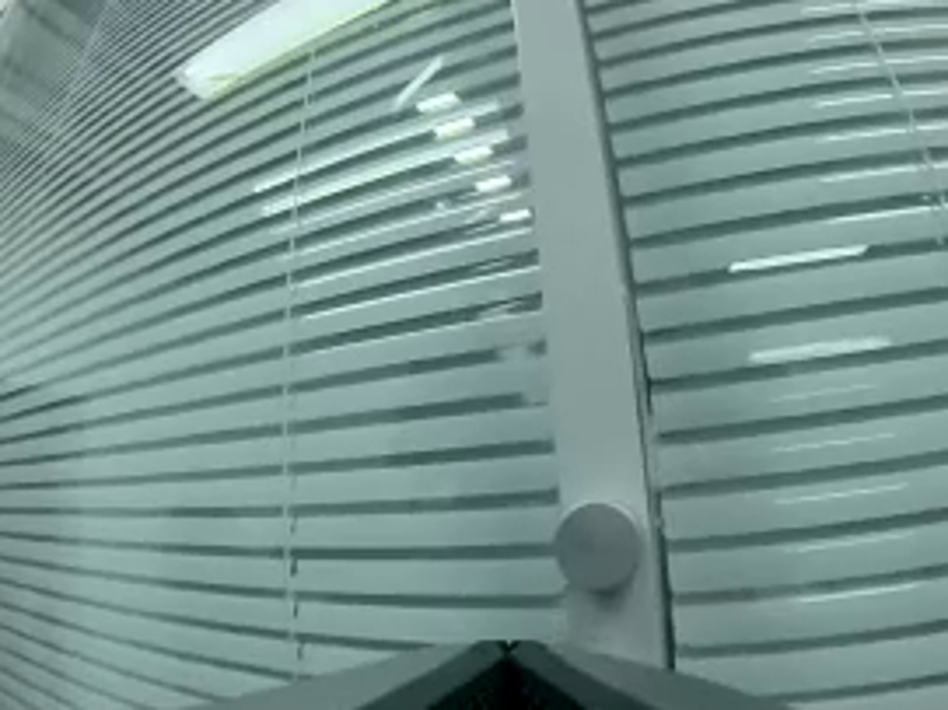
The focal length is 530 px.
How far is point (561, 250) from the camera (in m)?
0.21
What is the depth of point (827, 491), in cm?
18.9
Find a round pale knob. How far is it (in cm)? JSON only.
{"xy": [596, 547], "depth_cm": 17.6}
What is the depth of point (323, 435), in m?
0.27
